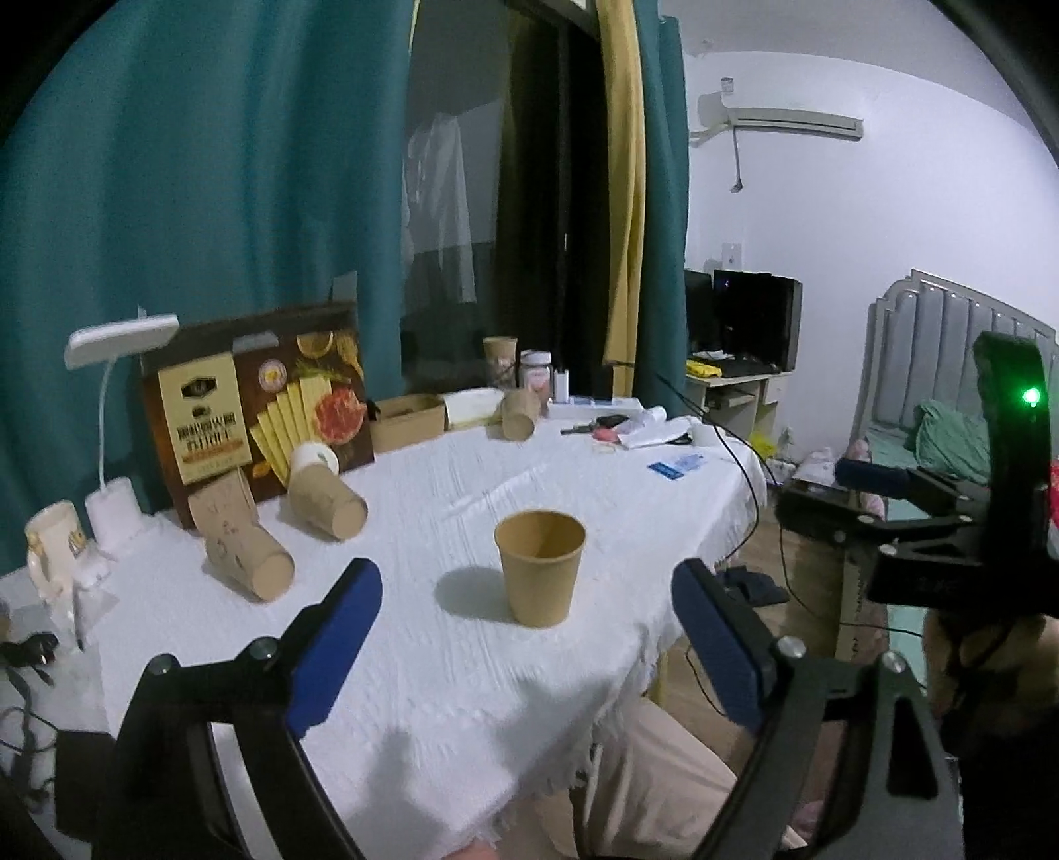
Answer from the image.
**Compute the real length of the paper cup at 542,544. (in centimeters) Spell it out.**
nine centimetres

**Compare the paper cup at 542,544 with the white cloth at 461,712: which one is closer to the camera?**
the white cloth

